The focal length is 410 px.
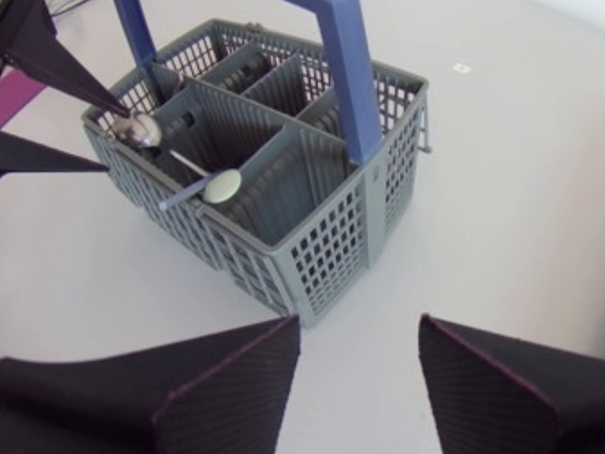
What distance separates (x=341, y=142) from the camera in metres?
0.212

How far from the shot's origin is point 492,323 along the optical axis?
26.1cm

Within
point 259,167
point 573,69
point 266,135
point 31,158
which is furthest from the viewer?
point 573,69

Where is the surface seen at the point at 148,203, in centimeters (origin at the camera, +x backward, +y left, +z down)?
(-28.3, 11.3, -1.6)

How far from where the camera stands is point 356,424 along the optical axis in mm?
242

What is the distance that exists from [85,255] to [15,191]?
0.204 meters

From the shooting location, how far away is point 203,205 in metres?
0.207

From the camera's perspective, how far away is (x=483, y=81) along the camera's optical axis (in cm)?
40.6

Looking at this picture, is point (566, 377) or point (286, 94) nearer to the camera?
point (566, 377)

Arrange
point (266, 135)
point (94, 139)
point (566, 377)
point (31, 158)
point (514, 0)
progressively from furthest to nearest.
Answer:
1. point (514, 0)
2. point (94, 139)
3. point (266, 135)
4. point (31, 158)
5. point (566, 377)

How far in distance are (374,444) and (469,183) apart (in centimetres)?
22.7

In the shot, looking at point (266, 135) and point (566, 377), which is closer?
point (566, 377)

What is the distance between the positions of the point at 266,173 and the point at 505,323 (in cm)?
19.3

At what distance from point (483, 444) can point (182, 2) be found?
0.799m

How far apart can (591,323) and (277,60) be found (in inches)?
12.69

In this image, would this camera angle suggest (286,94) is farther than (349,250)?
Yes

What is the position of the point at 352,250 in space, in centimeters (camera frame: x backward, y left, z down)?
(-25.4, -3.1, 1.5)

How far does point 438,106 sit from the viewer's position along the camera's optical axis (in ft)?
1.282

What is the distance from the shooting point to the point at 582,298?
0.254m

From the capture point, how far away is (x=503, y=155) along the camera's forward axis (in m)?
0.342

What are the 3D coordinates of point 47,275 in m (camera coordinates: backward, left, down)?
(-0.355, 0.261, 0.049)

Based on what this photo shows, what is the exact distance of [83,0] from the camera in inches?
32.86

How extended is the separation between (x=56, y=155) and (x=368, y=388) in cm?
23.1
